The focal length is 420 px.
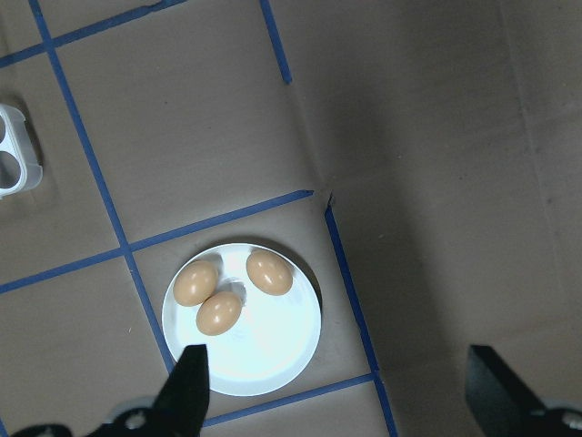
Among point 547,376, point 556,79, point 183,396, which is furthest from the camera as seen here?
point 547,376

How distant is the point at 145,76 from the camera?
46.1 cm

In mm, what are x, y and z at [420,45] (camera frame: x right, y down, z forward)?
(134, -184, 449)

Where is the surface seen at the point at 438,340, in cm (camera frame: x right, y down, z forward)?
(17.1, 14.4, 50.0)

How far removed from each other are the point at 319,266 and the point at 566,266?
0.284 m

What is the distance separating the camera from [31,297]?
1.658 ft

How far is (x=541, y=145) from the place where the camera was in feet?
1.514

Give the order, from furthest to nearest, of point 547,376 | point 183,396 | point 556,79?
point 547,376 > point 556,79 > point 183,396

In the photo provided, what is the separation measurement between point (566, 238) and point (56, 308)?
60.2cm

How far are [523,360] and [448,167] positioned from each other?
25.0 centimetres

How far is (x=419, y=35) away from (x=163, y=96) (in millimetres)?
284

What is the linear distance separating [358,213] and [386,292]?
0.328 feet

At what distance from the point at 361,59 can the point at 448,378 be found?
38.5 centimetres

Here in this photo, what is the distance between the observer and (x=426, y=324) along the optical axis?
49.8cm

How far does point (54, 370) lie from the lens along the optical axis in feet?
1.704

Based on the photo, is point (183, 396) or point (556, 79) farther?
point (556, 79)

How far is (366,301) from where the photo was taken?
0.495 m

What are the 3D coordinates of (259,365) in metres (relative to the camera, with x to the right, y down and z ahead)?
(-0.043, 0.177, 0.507)

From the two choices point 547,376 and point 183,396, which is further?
point 547,376

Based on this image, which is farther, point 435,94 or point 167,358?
point 167,358

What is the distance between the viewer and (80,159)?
478 millimetres

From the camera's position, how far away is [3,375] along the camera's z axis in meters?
0.523

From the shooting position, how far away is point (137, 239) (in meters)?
0.491
